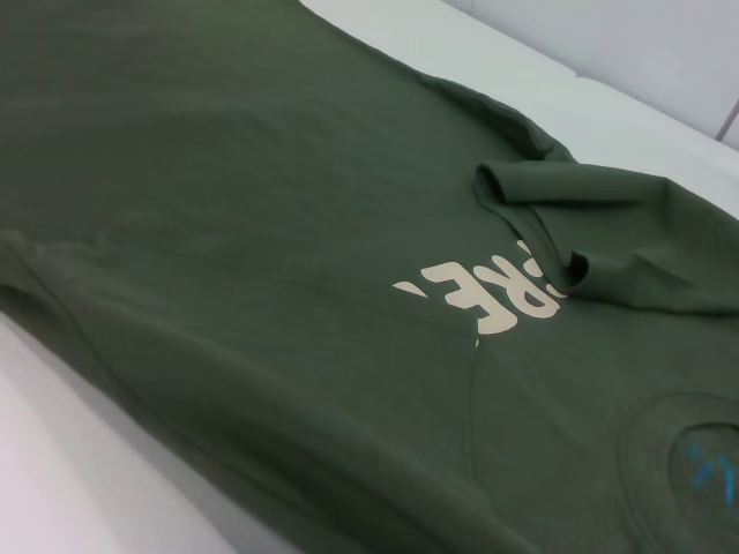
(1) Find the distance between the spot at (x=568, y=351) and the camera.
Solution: 351 millimeters
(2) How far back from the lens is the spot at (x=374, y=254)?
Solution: 375 millimeters
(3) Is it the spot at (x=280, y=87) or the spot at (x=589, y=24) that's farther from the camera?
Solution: the spot at (x=589, y=24)
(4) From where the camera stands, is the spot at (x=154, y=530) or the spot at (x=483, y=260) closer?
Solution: the spot at (x=154, y=530)
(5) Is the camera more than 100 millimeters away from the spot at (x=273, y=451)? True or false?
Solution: true
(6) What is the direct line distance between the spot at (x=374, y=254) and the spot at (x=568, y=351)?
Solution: 110 millimeters
